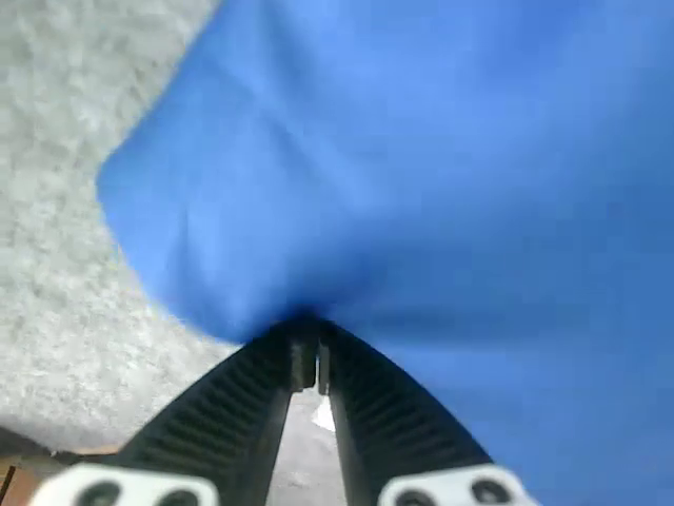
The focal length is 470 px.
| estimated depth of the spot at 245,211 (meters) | 0.118 |
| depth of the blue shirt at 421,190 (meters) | 0.114 |
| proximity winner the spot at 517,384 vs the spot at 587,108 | spot at 587,108 |
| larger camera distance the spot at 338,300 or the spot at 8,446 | spot at 8,446 |
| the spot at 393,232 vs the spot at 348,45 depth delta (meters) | 0.027 |
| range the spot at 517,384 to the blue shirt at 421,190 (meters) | 0.080 |
